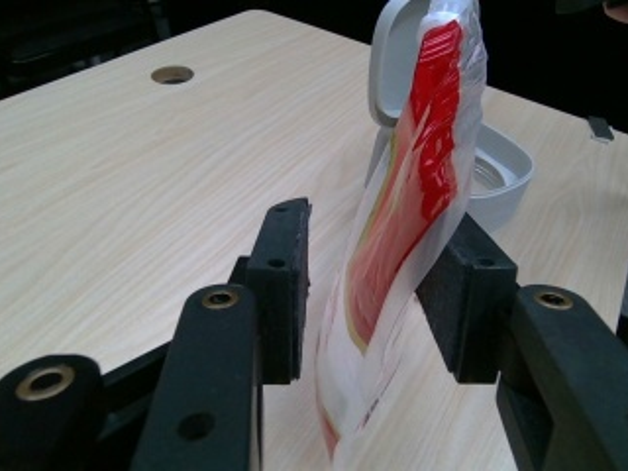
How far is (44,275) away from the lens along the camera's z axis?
305mm

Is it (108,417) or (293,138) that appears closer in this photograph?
(108,417)

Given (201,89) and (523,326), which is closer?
(523,326)

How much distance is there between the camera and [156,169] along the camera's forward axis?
39.1 cm

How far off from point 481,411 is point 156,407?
0.801 feet

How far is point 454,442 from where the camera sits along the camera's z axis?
236mm

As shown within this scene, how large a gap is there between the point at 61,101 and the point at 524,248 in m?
0.483

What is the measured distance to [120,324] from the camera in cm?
28.0

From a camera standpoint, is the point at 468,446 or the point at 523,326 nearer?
the point at 523,326

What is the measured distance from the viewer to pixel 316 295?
0.991 ft

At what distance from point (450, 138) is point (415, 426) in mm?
210

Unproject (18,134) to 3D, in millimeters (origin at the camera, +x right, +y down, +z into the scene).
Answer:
(-281, -97, 419)

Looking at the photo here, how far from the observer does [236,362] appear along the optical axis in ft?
0.200

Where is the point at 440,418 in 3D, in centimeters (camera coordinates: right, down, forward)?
(7.4, 10.7, 24.5)

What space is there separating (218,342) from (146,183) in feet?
1.130

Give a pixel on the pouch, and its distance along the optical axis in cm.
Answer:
[411, 197], 8.1 cm

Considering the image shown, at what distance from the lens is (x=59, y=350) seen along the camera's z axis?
0.266 m

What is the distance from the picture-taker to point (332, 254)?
0.330 m
